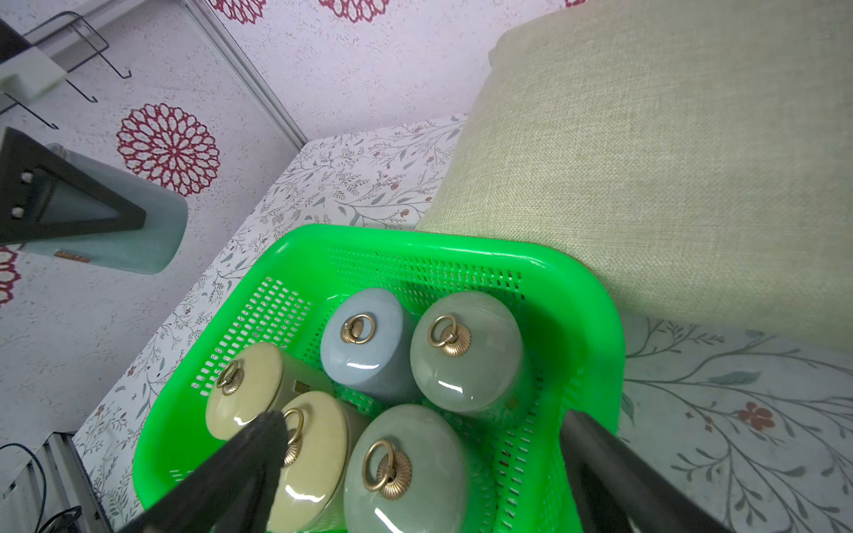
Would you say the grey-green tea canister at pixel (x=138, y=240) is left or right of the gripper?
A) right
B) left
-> B
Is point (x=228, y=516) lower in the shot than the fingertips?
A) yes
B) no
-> A
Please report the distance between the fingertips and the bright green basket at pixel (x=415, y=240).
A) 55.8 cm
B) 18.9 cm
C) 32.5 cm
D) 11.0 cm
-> B
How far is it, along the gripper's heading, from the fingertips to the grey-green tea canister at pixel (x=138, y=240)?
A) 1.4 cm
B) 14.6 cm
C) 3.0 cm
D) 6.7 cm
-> B
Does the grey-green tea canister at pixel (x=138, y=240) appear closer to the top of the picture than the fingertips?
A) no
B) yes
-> B
